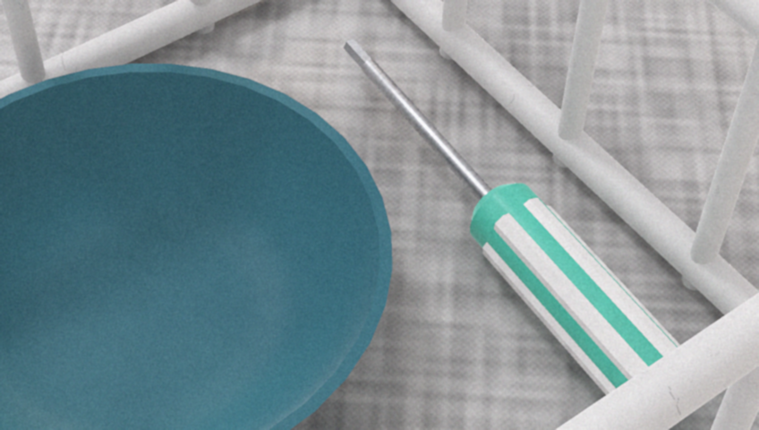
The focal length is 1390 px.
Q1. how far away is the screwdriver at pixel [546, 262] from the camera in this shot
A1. 34 centimeters

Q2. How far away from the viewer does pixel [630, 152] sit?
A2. 38 centimeters

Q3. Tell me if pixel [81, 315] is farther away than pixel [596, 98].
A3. no

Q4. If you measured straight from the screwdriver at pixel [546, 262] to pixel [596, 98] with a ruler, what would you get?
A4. 8 centimeters

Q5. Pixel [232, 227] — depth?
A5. 36 centimeters

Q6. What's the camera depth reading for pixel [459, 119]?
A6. 39 centimeters

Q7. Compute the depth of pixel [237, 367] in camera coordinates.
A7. 33 centimeters

